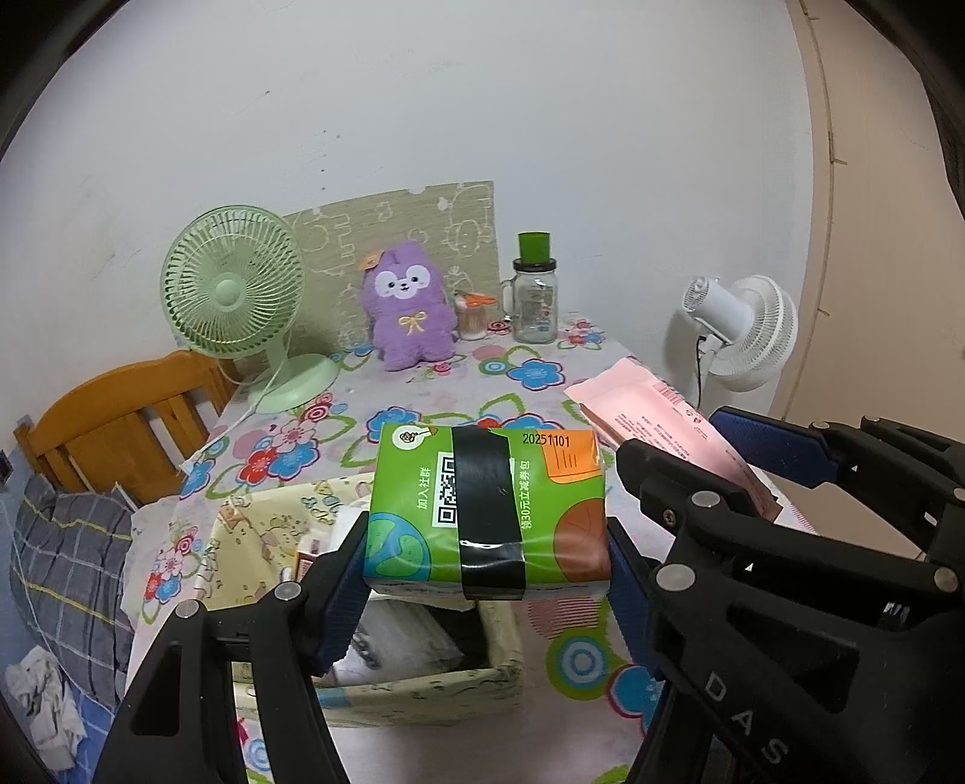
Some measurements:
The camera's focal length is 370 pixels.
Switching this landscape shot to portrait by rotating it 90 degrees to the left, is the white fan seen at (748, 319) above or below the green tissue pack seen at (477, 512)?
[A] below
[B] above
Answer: B
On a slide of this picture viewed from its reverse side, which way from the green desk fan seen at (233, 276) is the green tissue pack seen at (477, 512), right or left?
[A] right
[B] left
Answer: B
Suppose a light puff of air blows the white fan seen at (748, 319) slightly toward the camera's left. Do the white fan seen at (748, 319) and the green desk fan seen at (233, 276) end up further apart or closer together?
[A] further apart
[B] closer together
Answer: B
